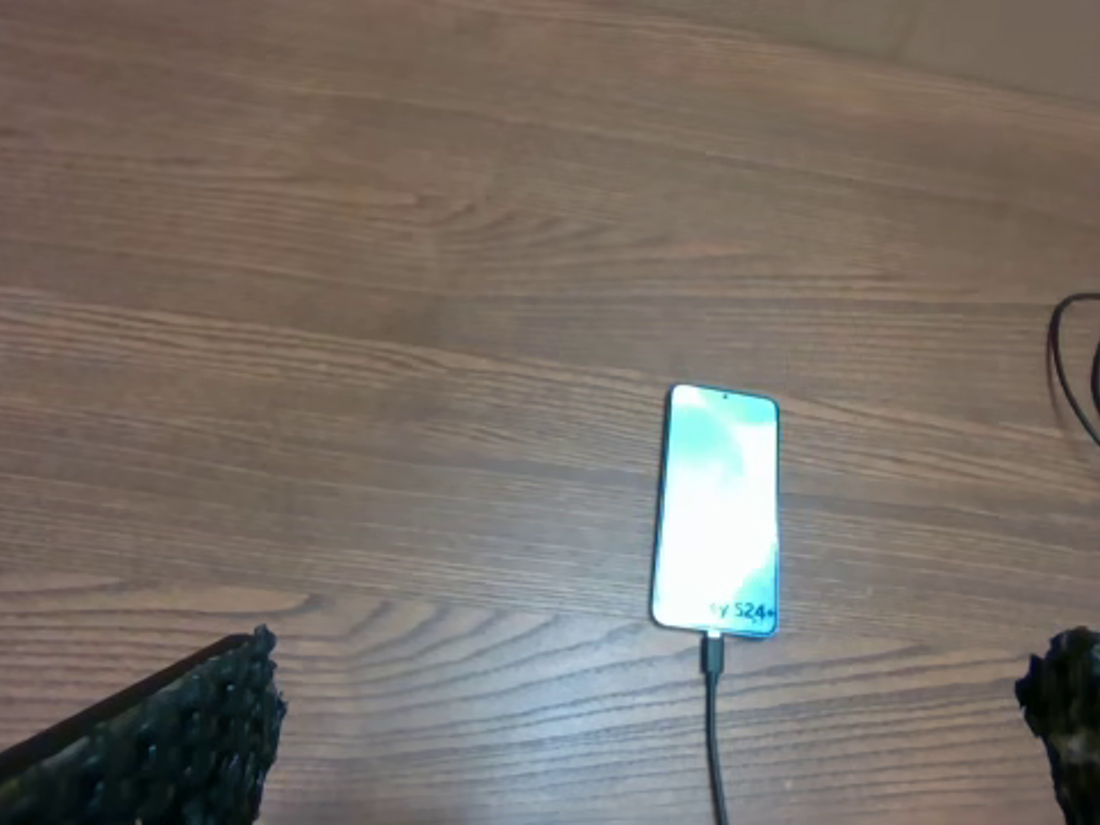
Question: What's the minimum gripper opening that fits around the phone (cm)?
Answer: ~7.5 cm.

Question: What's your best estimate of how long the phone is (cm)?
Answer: ~15.6 cm.

